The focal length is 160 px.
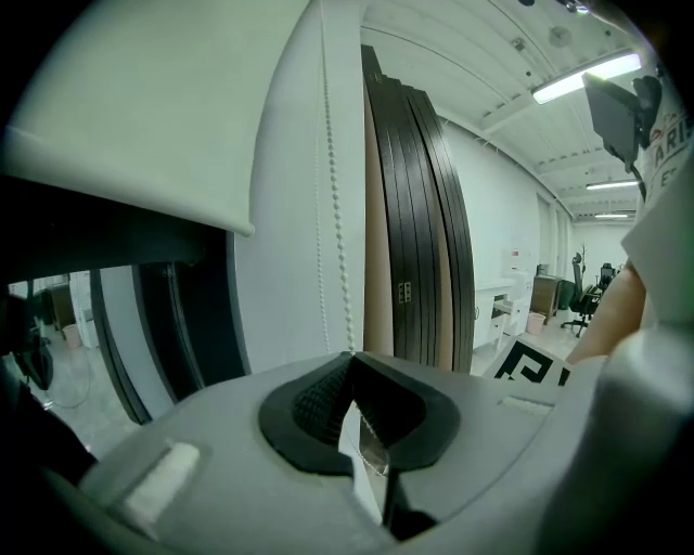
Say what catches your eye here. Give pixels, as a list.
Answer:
- chain (337, 217)
- blind (163, 119)

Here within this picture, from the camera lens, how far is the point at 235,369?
9.95 inches

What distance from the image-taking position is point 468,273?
1.761 ft

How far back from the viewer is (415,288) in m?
0.406

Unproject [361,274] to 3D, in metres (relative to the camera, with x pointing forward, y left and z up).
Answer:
(0.296, -0.026, 0.000)

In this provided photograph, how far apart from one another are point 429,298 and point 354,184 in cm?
36.4

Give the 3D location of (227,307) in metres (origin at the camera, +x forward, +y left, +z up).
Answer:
(0.239, 0.205, -0.055)

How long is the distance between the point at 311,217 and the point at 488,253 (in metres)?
2.263

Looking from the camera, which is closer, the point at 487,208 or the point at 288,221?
the point at 288,221

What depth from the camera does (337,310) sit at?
0.955ft

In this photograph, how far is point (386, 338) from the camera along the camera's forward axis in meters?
0.390

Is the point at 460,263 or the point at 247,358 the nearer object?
the point at 247,358

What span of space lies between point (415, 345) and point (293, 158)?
52.9 centimetres

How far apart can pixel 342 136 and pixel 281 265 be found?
0.272 m

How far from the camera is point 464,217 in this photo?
511 millimetres

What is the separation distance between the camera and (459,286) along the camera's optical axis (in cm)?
52.9

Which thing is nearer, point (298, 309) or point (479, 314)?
point (298, 309)

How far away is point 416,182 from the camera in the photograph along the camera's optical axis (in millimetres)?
419
